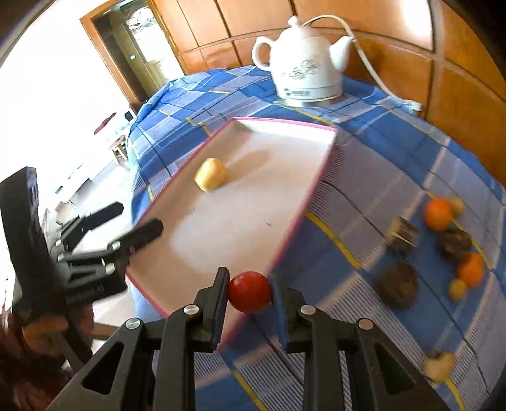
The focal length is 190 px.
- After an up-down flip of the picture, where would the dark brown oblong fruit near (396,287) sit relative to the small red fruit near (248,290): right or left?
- right
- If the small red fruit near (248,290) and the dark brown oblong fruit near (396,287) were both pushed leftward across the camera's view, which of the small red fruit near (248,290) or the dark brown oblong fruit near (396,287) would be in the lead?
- the small red fruit
